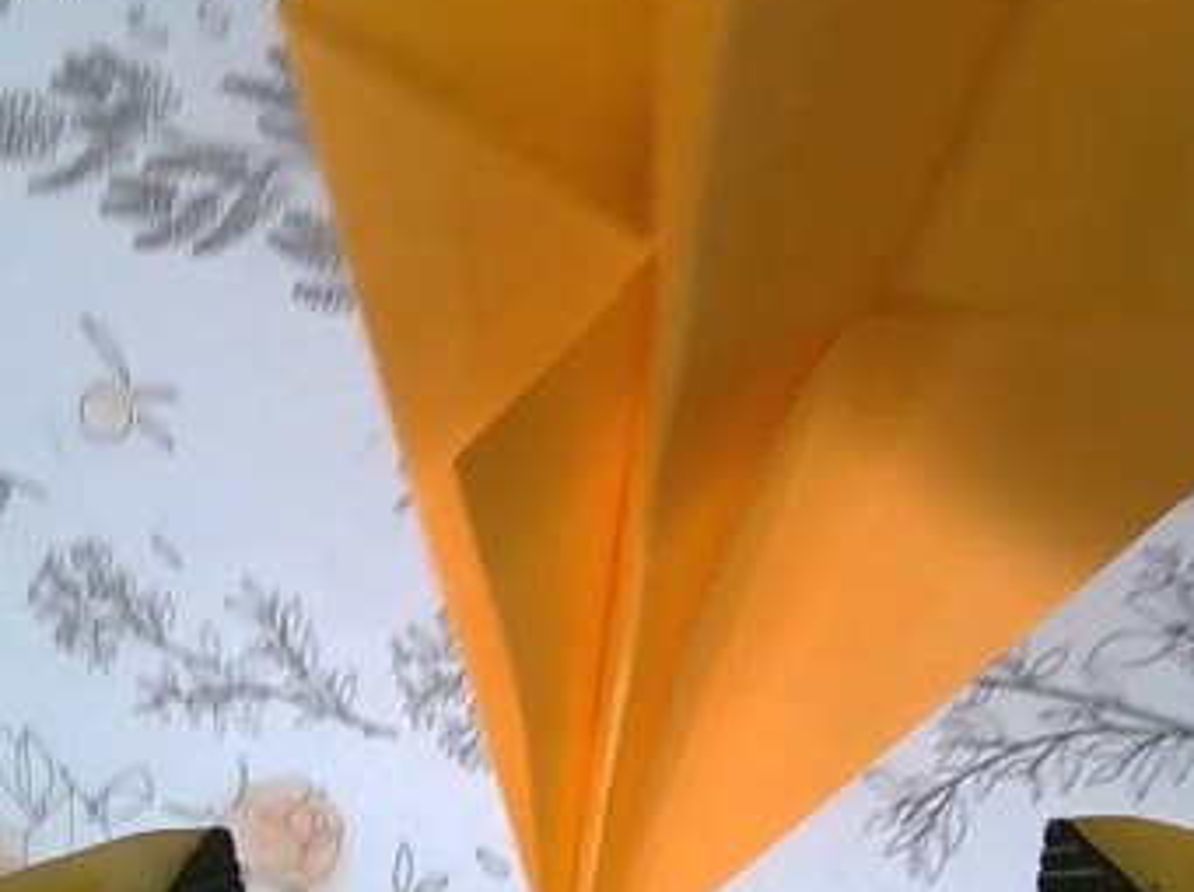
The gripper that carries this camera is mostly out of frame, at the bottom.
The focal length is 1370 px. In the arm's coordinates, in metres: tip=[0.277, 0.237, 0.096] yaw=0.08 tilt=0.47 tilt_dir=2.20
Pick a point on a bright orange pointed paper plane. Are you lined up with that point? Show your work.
Bright orange pointed paper plane: at (831, 8)
Going straight down, the gripper lands at: (781, 652)
Error right in the image ≈ 0.009 m
Error up in the image ≈ 0.067 m
Image right, in the arm's axes = (cos(yaw), sin(yaw)) = (cos(0.08), sin(0.08)) = (0.997, 0.080)
Image up, in the arm's axes = (-sin(yaw), cos(yaw)) = (-0.080, 0.997)
Move = error right × image right + error up × image up = 0.009 × (0.997, 0.080) + 0.067 × (-0.080, 0.997) = (0.004, 0.068) m
New position = tip + move = (0.277, 0.237) + (0.004, 0.068) = (0.281, 0.305) m
Length of the move = √(0.004² + 0.068²) = 0.068 m
Lined up (within 0.02 m)? 0.068 ≥ 0.02, so no
